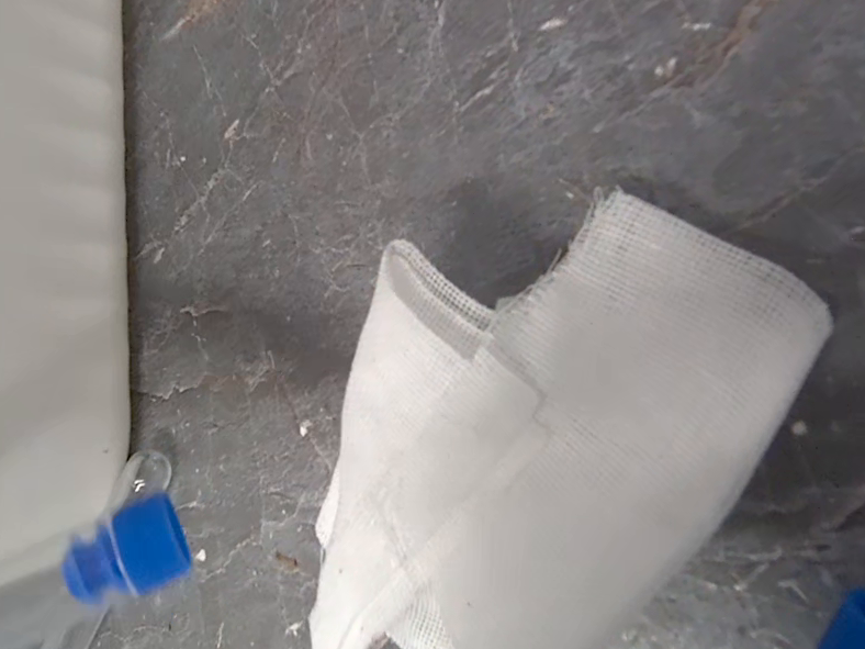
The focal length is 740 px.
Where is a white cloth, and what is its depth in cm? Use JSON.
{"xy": [555, 429], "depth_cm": 13.2}
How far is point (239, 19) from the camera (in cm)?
20.3
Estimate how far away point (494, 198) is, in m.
0.149
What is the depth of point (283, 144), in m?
0.191
